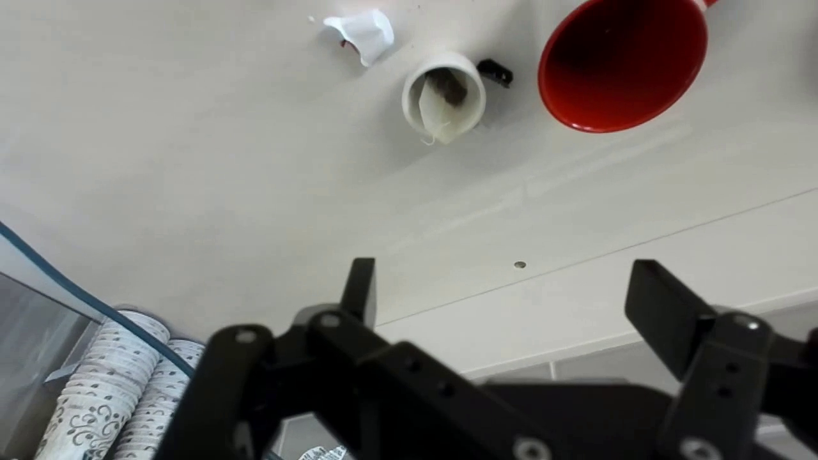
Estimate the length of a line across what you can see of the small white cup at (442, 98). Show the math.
Actual span: about 6.3 cm
Edges: (407, 121), (480, 75)
Apparent span = sqrt((480 - 407)^2 + (121 - 75)^2) = 86 px
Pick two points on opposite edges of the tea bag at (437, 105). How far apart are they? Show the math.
Actual span: about 3.5 cm
Edges: (418, 103), (461, 109)
Apparent span = sqrt((461 - 418)^2 + (109 - 103)^2) = 43 px
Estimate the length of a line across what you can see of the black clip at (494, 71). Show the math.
Actual span: about 3.2 cm
Edges: (478, 62), (512, 81)
Apparent span = sqrt((512 - 478)^2 + (81 - 62)^2) = 39 px
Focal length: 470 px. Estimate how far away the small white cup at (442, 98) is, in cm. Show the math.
Depth = focal length * actual span / apparent span = 470 * 6.3 / 86 = 34.4 cm
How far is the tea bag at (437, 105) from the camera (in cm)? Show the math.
Depth = focal length * actual span / apparent span = 470 * 3.5 / 43 = 38.3 cm
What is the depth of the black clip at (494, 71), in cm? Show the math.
Depth = focal length * actual span / apparent span = 470 * 3.2 / 39 = 38.6 cm
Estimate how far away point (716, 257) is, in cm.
48.2
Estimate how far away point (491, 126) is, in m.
0.422
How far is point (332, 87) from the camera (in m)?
0.400
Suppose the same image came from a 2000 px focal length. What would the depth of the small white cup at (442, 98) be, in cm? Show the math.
Depth = focal length * actual span / apparent span = 2000 * 6.3 / 86 = 146.5 cm
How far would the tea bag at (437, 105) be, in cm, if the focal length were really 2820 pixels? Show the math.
Depth = focal length * actual span / apparent span = 2820 * 3.5 / 43 = 229.5 cm
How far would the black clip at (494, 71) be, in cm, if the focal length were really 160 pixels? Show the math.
Depth = focal length * actual span / apparent span = 160 * 3.2 / 39 = 13.1 cm
